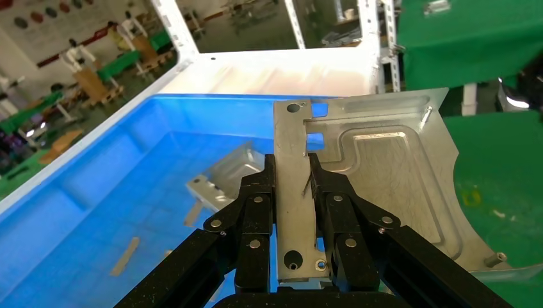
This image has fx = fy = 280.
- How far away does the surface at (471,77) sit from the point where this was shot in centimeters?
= 135.7
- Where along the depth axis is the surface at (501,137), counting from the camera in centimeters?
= 65.8
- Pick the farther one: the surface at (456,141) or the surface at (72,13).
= surface at (72,13)
